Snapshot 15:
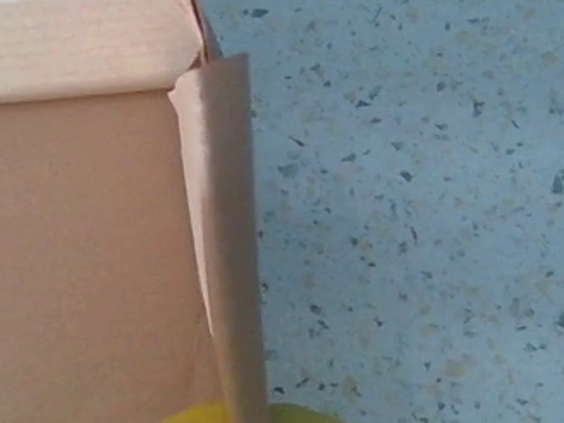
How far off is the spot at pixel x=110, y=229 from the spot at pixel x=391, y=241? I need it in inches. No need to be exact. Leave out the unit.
3
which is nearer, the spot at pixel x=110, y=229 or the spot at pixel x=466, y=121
spot at pixel x=110, y=229
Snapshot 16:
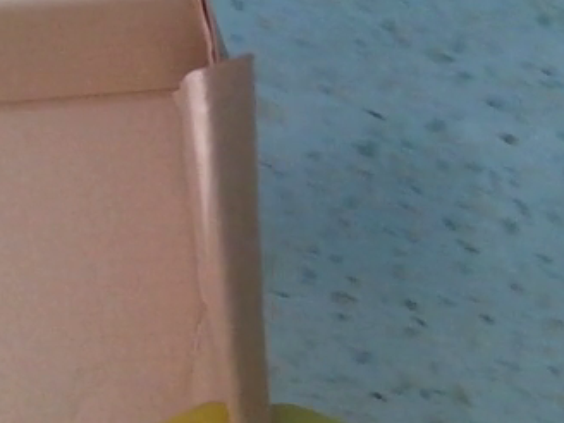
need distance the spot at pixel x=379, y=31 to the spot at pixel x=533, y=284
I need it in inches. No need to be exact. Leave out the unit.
2
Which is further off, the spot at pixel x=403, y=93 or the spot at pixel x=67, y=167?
spot at pixel x=403, y=93
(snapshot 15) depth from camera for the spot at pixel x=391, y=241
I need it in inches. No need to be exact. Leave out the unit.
6
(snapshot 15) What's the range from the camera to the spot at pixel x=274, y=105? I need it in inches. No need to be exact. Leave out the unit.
6
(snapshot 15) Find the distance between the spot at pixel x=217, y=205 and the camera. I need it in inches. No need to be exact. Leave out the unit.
3
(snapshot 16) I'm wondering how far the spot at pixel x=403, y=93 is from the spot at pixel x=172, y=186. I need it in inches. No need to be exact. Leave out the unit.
2
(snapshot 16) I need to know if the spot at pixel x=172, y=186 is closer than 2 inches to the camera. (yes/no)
No.
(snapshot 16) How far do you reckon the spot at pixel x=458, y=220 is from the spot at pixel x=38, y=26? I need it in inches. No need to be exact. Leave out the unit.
3
